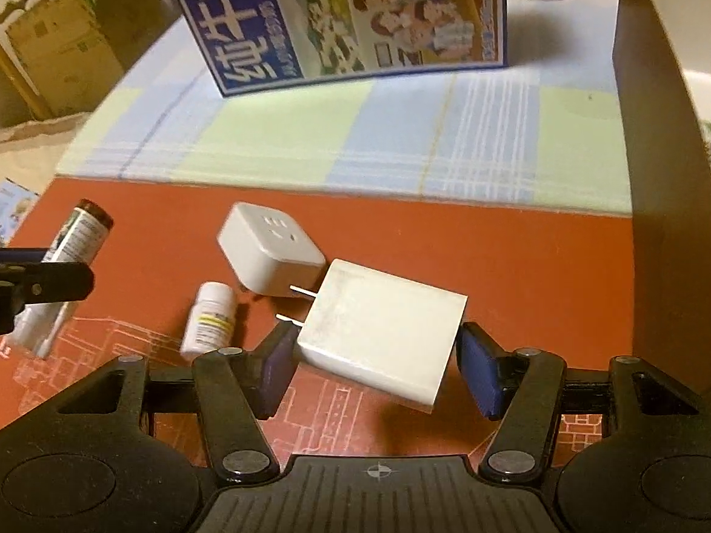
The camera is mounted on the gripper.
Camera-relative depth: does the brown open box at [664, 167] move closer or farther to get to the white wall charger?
Closer
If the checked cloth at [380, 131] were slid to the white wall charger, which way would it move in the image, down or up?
Down
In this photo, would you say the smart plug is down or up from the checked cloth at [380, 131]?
Down
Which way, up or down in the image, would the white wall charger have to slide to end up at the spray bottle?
Up
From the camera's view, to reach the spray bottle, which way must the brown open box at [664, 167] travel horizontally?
Left
